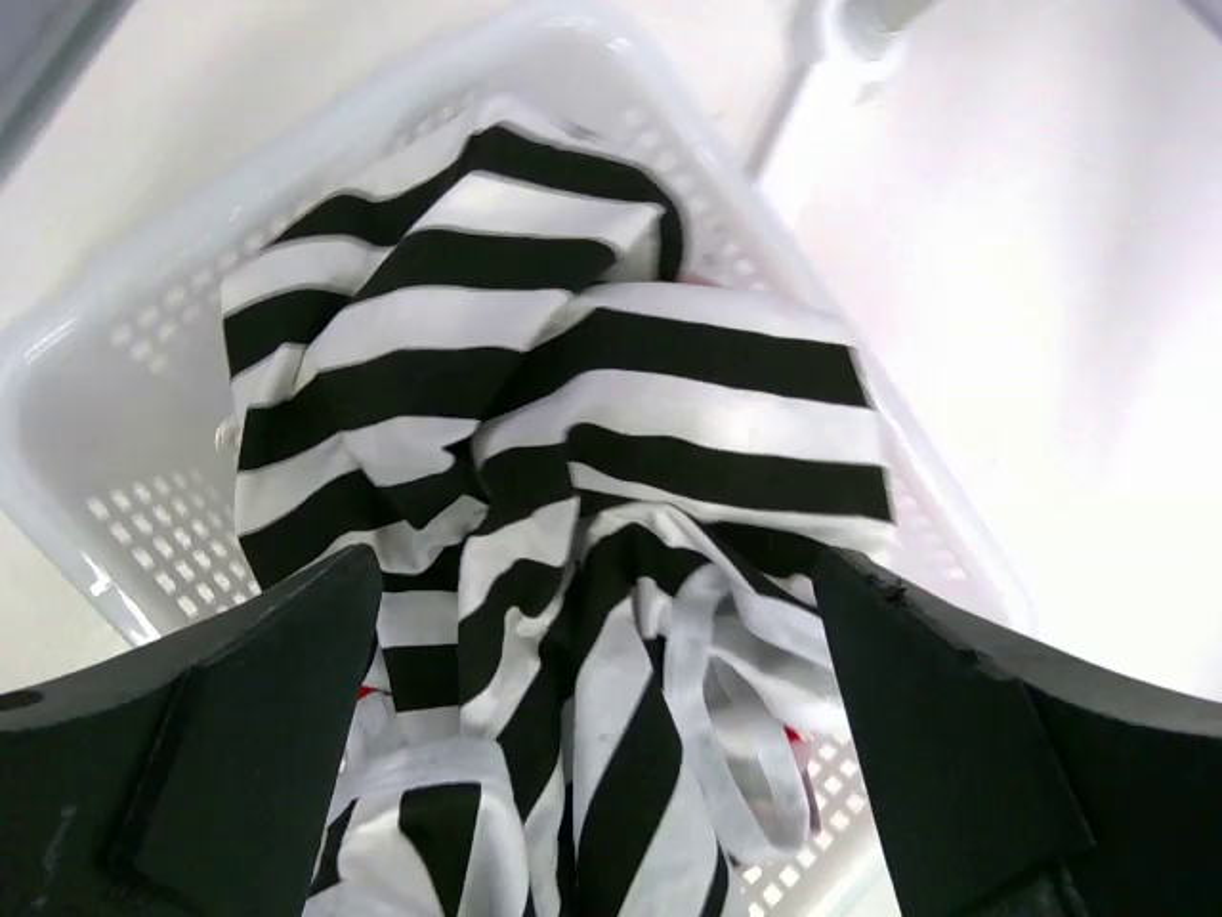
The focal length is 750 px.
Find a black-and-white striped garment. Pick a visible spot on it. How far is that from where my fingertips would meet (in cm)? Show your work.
Where the fingertips would meet: at (604, 562), depth ≈ 14.9 cm
Black-and-white striped garment: at (596, 467), depth ≈ 21.0 cm
Ahead = object depth − fingertip depth = 21.0 − 14.9 = 6.1 cm
Right of the fingertips ≈ -0.3 cm
Down from the fingertips ≈ -1.9 cm
Distance = √(ahead² + right² + down²) = √(6.1² + (-0.3)² + (-1.9)²) = 6.4 cm
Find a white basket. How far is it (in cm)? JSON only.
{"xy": [117, 482], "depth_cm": 26.3}
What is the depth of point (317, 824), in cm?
11.5
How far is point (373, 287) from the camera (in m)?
0.216
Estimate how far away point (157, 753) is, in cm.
7.4
